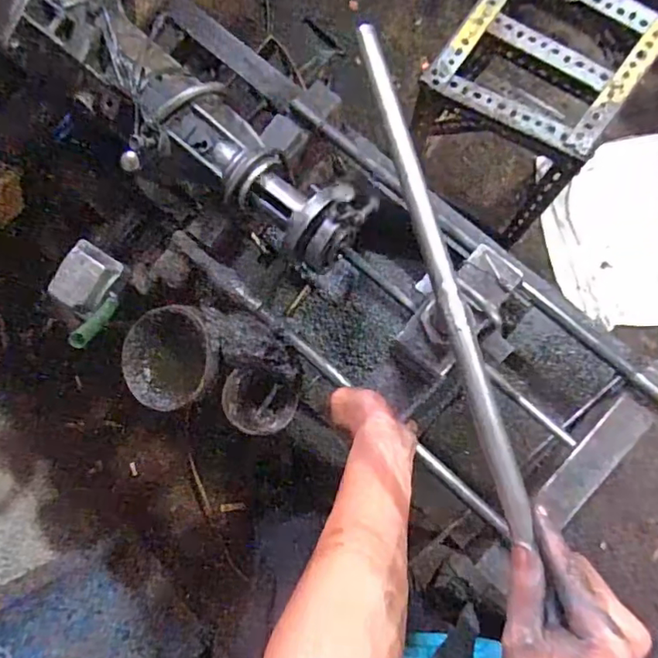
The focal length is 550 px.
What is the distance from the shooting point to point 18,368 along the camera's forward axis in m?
1.35

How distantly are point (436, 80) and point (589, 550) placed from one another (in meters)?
1.04

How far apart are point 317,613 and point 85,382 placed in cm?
122.8

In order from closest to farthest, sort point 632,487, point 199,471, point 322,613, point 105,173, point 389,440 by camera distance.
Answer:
point 322,613 → point 389,440 → point 105,173 → point 632,487 → point 199,471

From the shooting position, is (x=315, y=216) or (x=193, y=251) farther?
(x=193, y=251)

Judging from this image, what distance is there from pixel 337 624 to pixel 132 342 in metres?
0.44

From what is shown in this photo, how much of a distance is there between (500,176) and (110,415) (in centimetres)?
115.4

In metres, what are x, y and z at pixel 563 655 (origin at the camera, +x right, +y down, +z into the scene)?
(0.138, 0.192, 0.326)

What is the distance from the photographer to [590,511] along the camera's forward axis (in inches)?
48.98

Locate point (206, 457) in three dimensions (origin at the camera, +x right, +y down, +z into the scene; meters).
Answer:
(-0.304, 0.318, 1.371)

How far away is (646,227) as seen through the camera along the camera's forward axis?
1265 mm

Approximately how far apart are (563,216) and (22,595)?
131.5cm

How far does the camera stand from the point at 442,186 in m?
1.34

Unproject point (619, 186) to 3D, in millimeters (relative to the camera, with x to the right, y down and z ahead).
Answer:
(665, -327, 1265)

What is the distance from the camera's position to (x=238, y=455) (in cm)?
139.6

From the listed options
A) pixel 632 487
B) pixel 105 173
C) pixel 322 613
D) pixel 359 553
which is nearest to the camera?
pixel 322 613

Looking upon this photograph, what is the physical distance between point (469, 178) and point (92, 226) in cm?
91.0

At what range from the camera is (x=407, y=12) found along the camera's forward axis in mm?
1383

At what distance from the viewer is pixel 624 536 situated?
1221mm

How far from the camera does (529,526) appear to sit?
0.36 meters

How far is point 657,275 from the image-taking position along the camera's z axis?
4.088 feet

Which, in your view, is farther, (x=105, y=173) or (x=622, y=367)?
(x=105, y=173)
